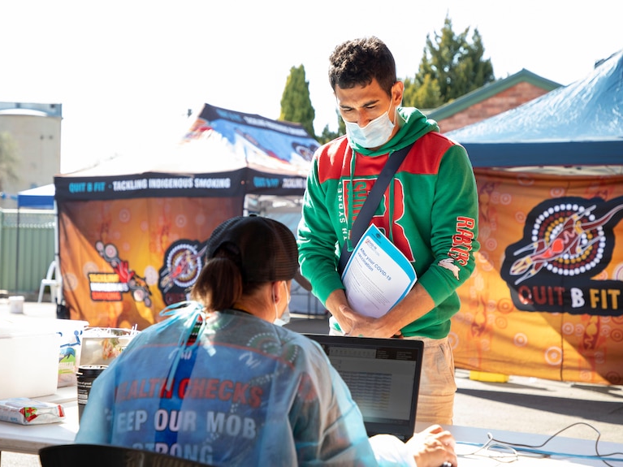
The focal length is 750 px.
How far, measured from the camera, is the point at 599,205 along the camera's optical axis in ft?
23.6

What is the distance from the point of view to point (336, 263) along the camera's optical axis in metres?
2.63

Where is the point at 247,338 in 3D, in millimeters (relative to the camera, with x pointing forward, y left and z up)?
(1414, 121, -197)

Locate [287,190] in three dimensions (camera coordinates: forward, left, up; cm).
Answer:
(975, 31, 56)

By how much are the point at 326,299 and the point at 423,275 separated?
0.36 meters

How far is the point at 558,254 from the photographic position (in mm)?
7290

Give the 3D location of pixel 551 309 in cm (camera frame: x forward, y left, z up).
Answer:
(738, -236, -74)

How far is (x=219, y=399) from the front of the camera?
1.35 meters

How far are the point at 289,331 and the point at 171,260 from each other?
8778mm

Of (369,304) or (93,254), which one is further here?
(93,254)

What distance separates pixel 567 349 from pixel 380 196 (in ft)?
18.2

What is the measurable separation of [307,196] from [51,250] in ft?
55.1

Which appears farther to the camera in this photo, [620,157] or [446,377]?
[620,157]

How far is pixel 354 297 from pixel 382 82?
0.70 m

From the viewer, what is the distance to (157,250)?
10154mm

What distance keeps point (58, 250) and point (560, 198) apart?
277 inches

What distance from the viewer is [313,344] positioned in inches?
57.7

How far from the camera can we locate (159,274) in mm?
10076

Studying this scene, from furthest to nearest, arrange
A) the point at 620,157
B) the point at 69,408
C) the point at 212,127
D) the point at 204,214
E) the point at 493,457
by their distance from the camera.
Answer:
the point at 212,127
the point at 204,214
the point at 620,157
the point at 69,408
the point at 493,457

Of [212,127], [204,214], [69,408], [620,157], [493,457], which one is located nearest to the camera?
[493,457]

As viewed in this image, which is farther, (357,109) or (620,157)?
(620,157)

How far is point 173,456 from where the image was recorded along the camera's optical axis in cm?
127

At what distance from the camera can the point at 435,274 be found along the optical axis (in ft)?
7.63
